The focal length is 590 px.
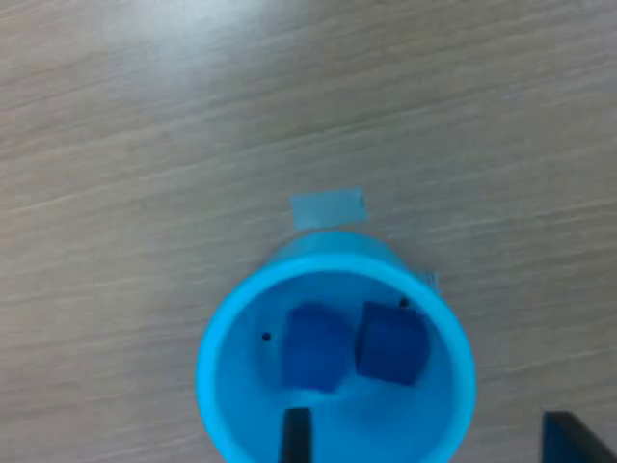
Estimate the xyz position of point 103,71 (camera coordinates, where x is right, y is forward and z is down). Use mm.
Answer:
(-90, 263, -71)

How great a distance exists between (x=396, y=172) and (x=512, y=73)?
0.064 meters

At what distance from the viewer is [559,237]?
0.270 metres

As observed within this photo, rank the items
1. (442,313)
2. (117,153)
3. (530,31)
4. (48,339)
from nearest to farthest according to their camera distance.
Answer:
(442,313)
(530,31)
(117,153)
(48,339)

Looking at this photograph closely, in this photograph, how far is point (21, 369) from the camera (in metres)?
0.298

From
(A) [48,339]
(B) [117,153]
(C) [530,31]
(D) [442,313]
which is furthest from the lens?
(A) [48,339]

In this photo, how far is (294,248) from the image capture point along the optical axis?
25.2 centimetres

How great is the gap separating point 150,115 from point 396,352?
15.1cm

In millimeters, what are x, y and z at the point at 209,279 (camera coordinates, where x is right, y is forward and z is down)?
(-47, 283, 22)

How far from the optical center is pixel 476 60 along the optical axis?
25.4 centimetres

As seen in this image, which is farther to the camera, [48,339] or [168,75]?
[48,339]

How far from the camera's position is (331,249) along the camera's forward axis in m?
0.218

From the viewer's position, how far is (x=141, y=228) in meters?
0.278

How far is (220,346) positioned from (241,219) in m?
0.080

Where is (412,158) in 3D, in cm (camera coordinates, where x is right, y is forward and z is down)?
(4.7, 26.5, -3.4)

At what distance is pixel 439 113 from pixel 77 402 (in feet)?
0.743

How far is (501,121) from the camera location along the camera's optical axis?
0.851ft

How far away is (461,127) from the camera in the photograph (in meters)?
0.261

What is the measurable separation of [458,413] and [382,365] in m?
0.049

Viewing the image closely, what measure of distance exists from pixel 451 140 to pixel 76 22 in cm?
17.1

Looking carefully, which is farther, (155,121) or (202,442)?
(202,442)

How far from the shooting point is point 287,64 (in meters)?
0.258

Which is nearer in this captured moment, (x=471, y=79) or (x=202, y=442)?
(x=471, y=79)
